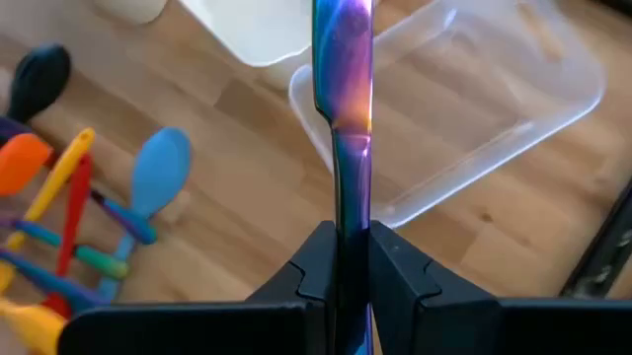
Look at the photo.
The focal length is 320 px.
- depth of the purple utensil at [343, 118]: 9.5 centimetres.
- pixel [165, 100] depth: 33.4 centimetres.
- depth of pixel [330, 230]: 9.5 centimetres.
- depth order pixel [429, 20] vs pixel [340, 211] - farther: Pixel [429, 20].
- pixel [261, 126] camera depth: 32.3 centimetres.
- pixel [198, 272] camera depth: 31.9 centimetres.
- pixel [204, 248] distance from viewpoint: 32.0 centimetres.
